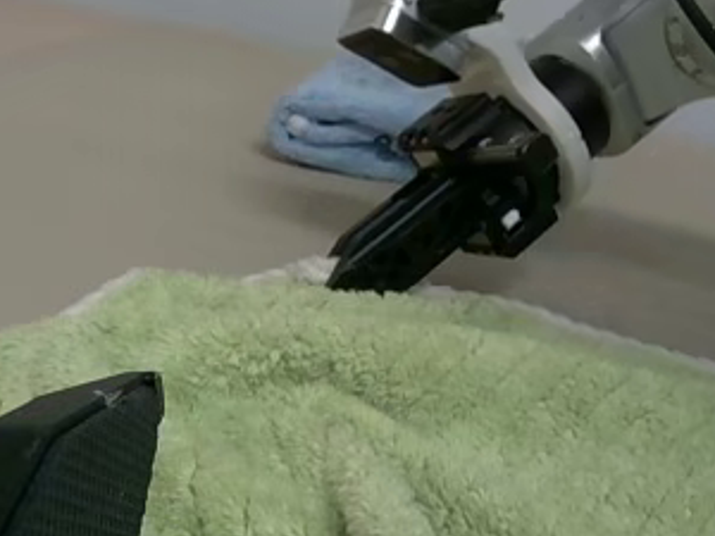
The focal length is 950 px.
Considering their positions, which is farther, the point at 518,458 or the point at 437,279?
the point at 437,279

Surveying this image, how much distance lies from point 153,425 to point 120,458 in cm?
1.1

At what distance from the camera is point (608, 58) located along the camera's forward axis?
1.183 ft

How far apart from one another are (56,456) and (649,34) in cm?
32.3

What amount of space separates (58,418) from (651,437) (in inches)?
8.15

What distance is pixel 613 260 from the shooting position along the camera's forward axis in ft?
1.28

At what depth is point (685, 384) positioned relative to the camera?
0.921 ft

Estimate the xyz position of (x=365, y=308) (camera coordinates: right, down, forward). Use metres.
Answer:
(0.002, 0.012, 0.279)

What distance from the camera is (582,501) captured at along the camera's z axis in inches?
8.75

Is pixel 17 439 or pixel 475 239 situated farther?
pixel 475 239

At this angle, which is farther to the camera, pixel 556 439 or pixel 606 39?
pixel 606 39

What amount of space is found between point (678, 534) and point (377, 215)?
0.16m

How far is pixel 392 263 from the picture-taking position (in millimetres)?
328

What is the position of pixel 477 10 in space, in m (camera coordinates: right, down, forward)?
(0.040, -0.086, 0.316)

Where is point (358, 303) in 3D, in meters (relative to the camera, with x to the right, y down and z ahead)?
(0.000, 0.011, 0.281)

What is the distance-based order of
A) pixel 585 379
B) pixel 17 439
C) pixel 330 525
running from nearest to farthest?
1. pixel 17 439
2. pixel 330 525
3. pixel 585 379

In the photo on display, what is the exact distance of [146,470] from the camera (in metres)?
0.10

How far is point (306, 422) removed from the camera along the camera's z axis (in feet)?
0.76

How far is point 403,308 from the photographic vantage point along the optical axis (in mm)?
285

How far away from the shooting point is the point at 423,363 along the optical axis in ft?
0.85

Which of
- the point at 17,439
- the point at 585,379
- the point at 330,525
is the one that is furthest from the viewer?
the point at 585,379

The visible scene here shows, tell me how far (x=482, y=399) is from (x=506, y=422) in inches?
0.39

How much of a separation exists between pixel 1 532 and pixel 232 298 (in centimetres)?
20.5
